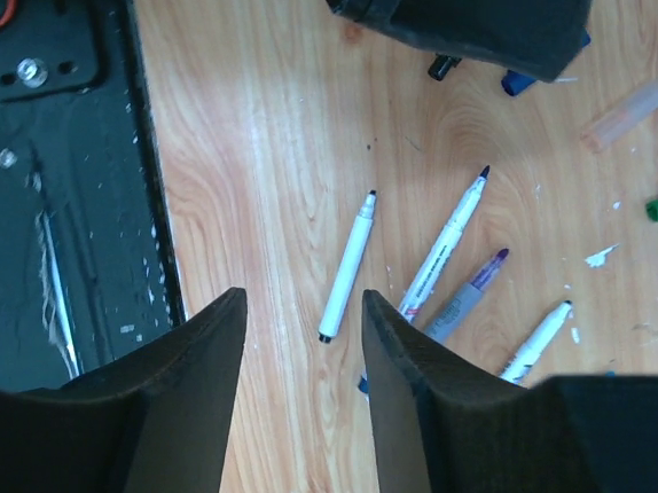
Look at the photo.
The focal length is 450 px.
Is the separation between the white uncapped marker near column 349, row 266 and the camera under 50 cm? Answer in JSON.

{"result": true}

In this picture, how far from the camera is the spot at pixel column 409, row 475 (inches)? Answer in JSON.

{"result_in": 3.0}

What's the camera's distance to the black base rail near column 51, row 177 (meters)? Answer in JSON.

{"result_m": 0.250}

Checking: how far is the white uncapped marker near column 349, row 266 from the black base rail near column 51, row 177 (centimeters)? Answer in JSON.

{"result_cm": 17.7}

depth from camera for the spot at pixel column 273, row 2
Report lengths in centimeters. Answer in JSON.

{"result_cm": 23.1}

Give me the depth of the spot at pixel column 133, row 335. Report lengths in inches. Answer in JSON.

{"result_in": 10.2}

